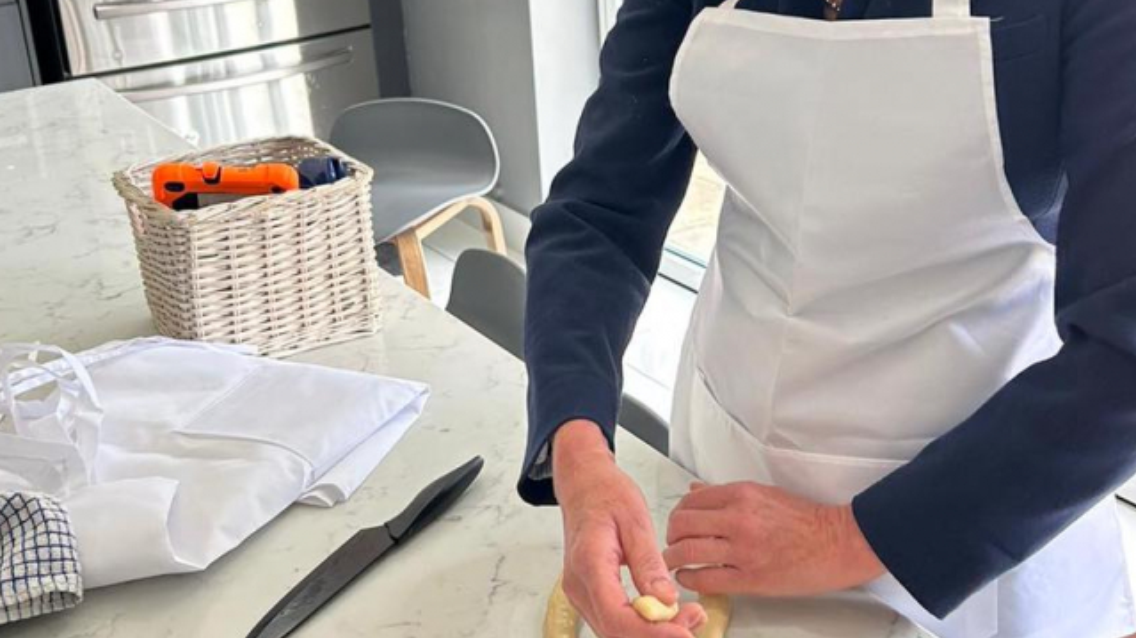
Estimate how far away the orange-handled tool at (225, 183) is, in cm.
122.7
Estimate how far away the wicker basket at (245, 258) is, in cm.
122.1
